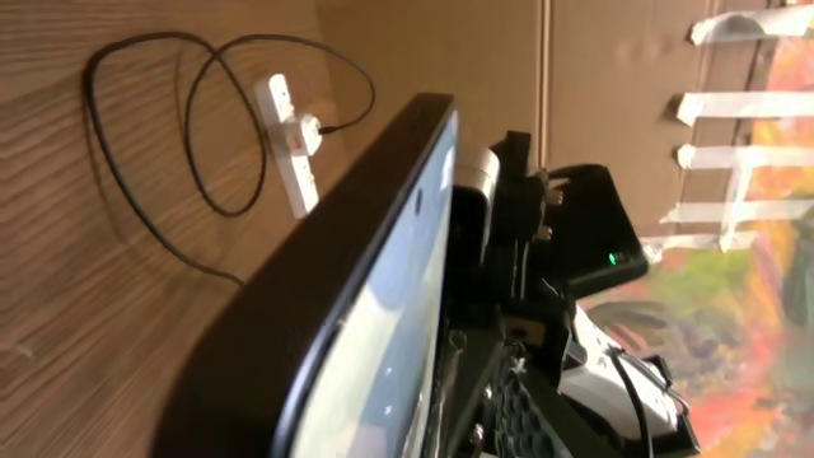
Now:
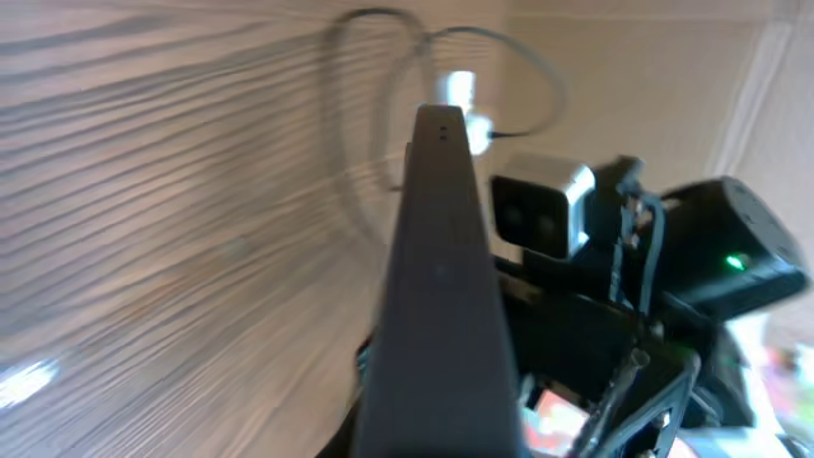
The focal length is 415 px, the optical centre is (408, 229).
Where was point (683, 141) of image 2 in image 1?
[501, 90]
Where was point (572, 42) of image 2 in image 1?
[381, 20]
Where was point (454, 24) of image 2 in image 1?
[249, 29]
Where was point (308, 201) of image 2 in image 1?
[124, 261]
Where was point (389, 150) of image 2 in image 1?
[213, 177]
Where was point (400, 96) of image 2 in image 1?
[205, 118]
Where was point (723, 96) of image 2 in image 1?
[519, 43]
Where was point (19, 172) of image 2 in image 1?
out of view
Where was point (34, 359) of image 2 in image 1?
out of view
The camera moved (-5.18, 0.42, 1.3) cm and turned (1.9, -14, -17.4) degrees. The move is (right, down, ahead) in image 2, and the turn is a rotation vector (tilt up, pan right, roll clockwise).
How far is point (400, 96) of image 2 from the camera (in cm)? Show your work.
Match in image 1: (205, 118)
Lens distortion: small
Without the rotation = (205, 118) rotated by (-1.9, 14, 17.4) degrees = (355, 103)
Disparity in x = 355 - 400 = -45 px
Pixels from centre = 355 - 408 = -53 px
Depth = (focal length * move right - pixels from centre * move ahead) / disparity = (415 * (-5.18) - (-53) * 1.3) / (-45) = (-2149.7 - (-68.9)) / (-45) = -2080.8 / (-45) = 46.2 cm
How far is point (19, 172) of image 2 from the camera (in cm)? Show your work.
Match in image 1: out of view, so can't triangulate
Estimated depth: about 16.1 cm
